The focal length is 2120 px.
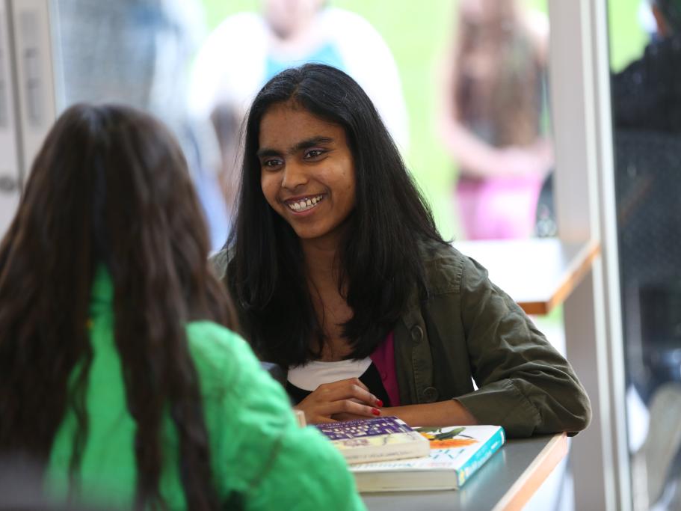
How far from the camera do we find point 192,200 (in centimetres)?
214

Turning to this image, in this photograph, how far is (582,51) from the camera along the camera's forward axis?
20.4ft

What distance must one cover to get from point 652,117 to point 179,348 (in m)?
4.58

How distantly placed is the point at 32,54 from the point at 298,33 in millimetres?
983

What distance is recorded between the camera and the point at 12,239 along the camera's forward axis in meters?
2.11

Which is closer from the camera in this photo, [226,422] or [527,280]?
[226,422]

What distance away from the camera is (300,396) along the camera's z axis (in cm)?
377

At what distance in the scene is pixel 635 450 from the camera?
6.63 metres

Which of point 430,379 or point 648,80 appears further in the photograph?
point 648,80

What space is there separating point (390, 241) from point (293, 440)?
1.83 metres

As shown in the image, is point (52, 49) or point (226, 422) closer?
point (226, 422)

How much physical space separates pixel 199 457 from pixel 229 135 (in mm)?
5415

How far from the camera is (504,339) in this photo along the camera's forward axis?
11.8 feet

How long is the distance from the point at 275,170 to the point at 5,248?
1888 millimetres

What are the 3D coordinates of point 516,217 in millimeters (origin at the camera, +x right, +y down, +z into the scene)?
(554, -120, 6697)

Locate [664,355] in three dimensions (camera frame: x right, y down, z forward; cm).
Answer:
(99, 31, 652)

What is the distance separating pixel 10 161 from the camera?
24.2 ft

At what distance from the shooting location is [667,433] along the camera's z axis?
6589mm

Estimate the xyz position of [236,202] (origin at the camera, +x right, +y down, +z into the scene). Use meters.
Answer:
(-0.21, -0.11, 4.21)

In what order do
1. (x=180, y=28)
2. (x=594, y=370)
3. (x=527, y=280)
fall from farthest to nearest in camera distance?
(x=180, y=28), (x=594, y=370), (x=527, y=280)

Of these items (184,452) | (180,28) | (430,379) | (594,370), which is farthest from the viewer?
(180,28)

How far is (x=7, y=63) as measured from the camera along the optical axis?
736 cm

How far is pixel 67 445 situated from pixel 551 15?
452 centimetres
